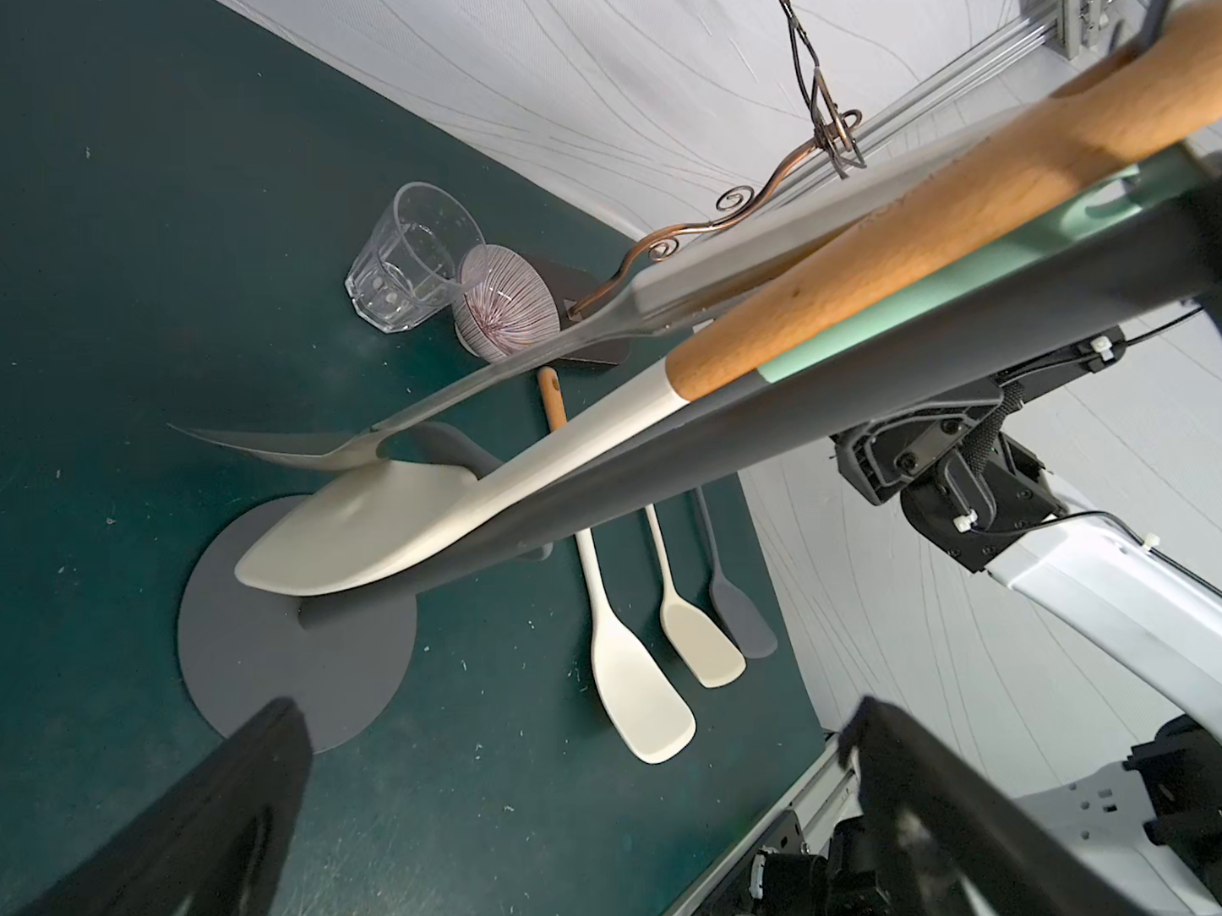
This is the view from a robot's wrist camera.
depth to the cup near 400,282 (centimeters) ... 41.6
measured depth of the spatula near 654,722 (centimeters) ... 47.0
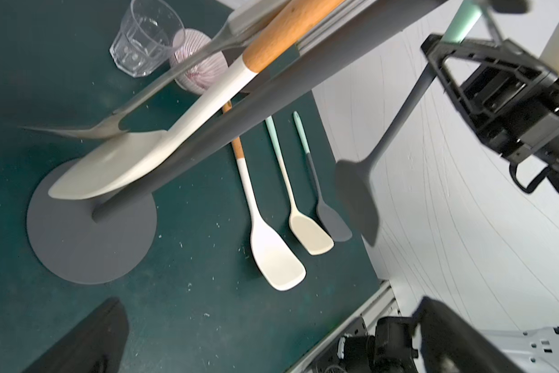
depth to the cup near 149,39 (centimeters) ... 41.2
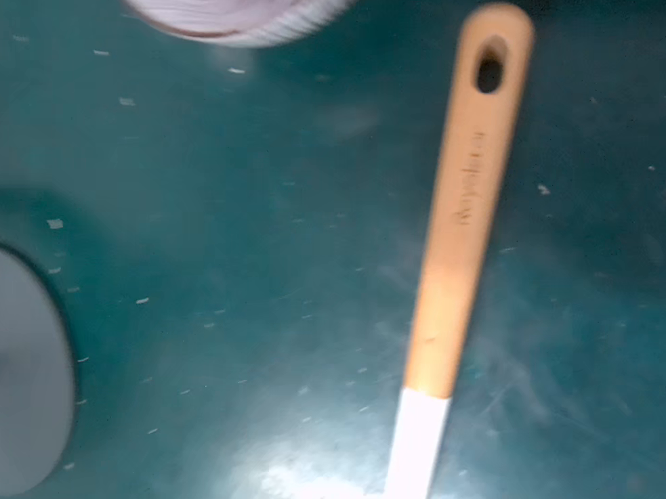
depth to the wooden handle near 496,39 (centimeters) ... 14.5
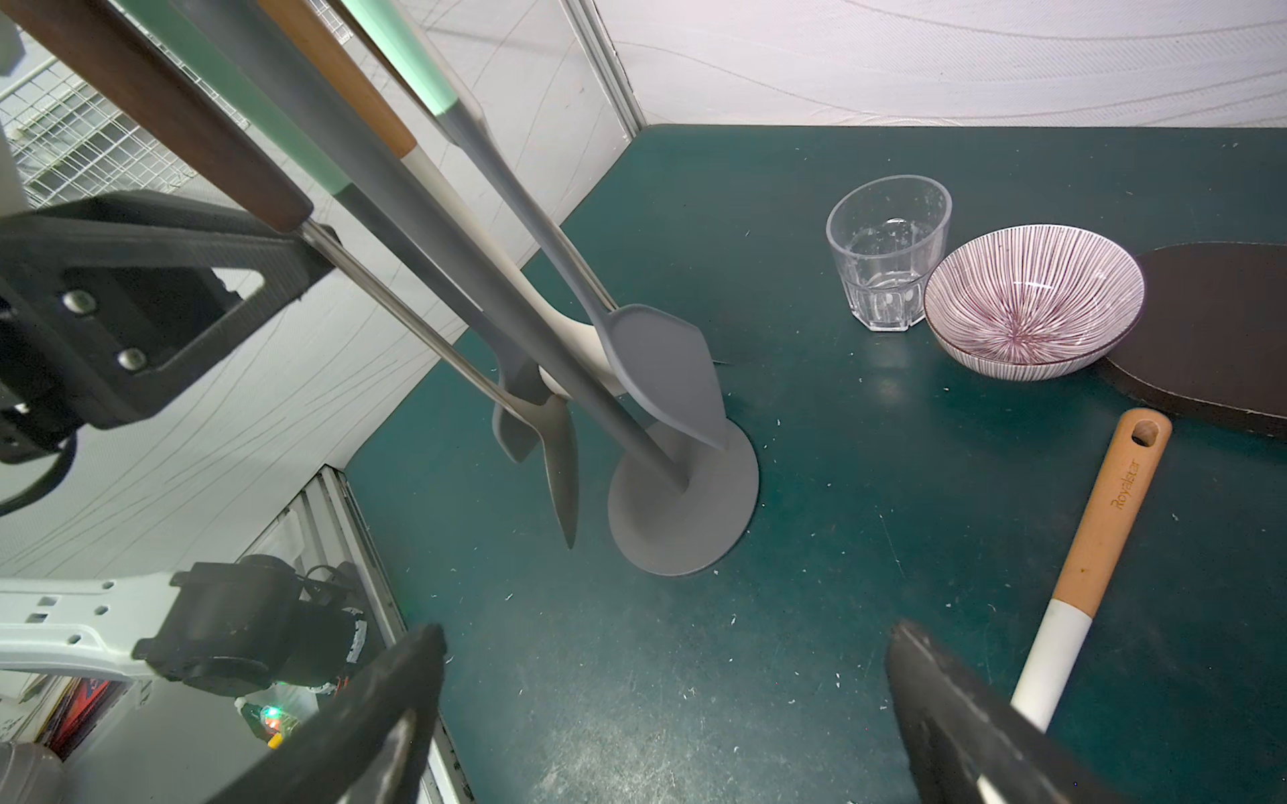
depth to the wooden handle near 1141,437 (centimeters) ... 27.3
